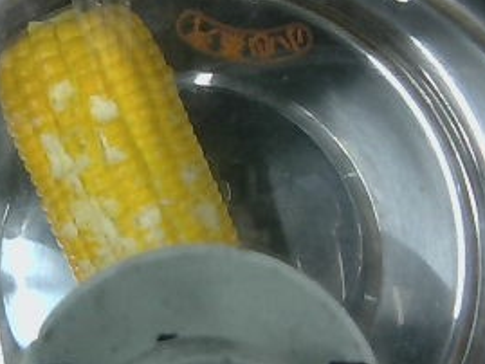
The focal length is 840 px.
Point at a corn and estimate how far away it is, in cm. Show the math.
Position in the image: (91, 103)
Opposite edges: (31, 175), (185, 113)
Apparent span = √((185 − 31)² + (175 − 113)²) = 166 px
Actual span ≈ 4.7 cm
Distance = focal length × actual span ÷ apparent span = 840 × 4.7 ÷ 166 = 23.8 cm
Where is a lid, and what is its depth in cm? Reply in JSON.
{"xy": [435, 118], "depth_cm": 24.2}
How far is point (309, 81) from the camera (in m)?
0.259
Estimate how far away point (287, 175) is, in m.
0.277
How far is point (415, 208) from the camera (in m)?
0.261
